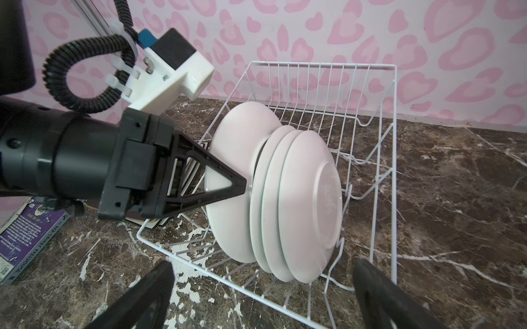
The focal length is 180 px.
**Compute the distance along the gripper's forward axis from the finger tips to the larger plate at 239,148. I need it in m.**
0.128

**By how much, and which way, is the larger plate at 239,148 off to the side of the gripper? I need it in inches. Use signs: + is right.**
-0.9

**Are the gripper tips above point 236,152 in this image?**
no

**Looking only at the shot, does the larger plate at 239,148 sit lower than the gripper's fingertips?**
no

